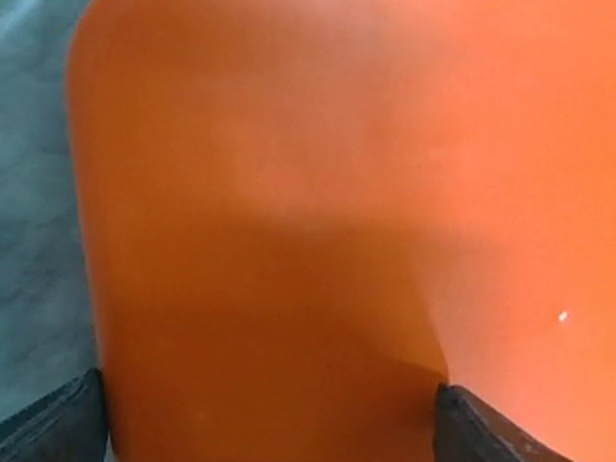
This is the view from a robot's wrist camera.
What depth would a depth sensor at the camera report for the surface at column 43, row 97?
Roughly 17.4 cm

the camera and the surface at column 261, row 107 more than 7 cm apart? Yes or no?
Yes

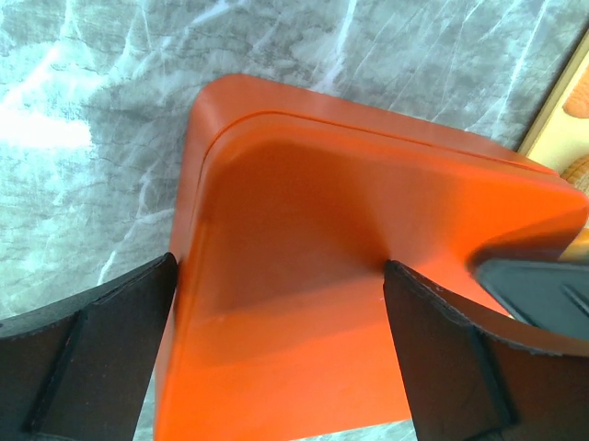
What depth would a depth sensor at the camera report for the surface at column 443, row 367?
Roughly 9.0 cm

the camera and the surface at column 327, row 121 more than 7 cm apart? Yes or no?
Yes

